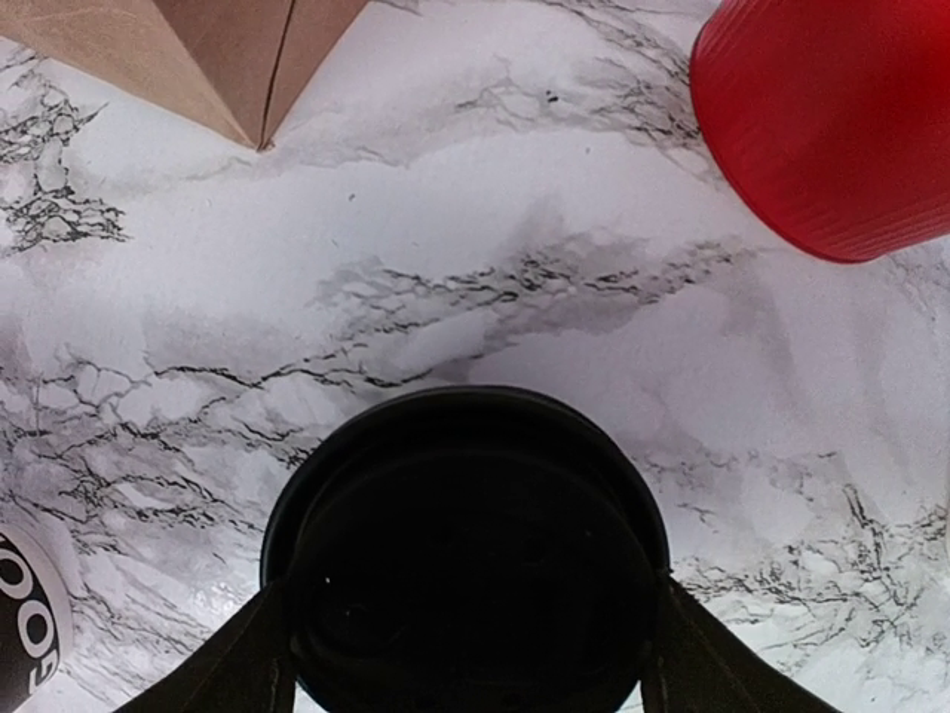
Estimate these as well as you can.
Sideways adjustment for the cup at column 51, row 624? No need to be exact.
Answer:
Estimate: 0.14 meters left.
